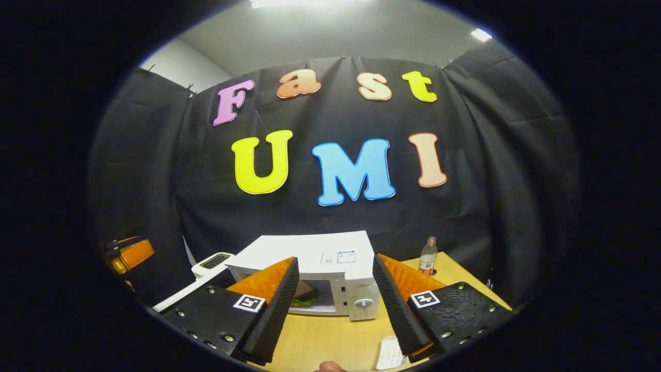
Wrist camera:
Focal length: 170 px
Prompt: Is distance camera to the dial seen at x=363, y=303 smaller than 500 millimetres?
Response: yes

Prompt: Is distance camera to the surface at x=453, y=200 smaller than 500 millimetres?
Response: no

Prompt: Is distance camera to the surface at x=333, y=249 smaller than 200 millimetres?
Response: no

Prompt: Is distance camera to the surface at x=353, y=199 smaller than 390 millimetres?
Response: no

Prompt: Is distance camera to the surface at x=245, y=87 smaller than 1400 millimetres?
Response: yes

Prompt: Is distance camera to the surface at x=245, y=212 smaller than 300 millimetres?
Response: no

